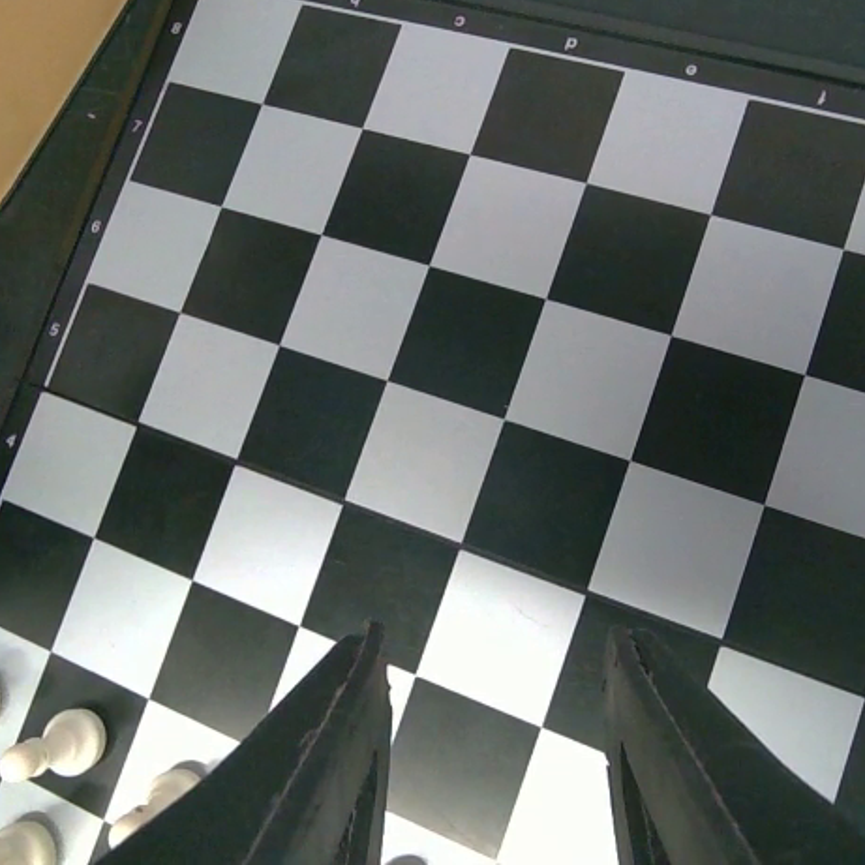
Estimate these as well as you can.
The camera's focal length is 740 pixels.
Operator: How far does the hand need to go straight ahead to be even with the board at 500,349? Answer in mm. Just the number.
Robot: 99
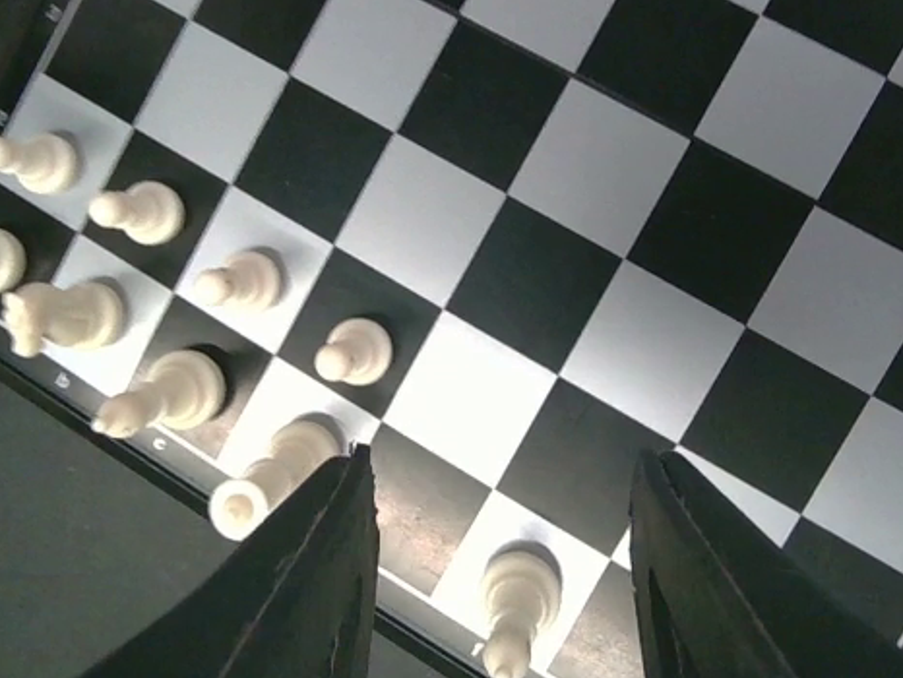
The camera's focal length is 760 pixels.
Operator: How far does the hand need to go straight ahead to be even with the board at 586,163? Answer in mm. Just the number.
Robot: 97
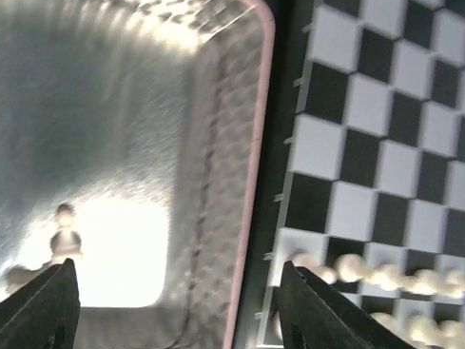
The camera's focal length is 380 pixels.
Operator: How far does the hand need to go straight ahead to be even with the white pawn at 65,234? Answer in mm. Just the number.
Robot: 70
